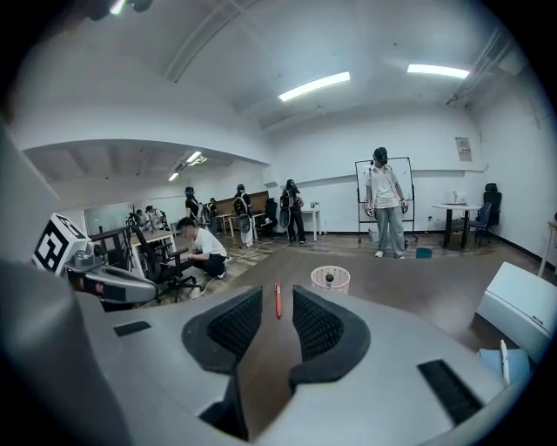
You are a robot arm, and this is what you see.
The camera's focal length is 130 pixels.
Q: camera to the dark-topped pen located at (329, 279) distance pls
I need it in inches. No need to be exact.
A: 9 in
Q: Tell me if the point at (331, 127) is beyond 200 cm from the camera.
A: yep
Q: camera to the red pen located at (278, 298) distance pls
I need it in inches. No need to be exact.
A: 13 in
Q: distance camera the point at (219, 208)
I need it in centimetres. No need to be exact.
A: 557 cm
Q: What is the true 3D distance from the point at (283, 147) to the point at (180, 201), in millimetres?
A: 5522 mm
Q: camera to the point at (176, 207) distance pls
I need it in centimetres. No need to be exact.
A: 546 cm
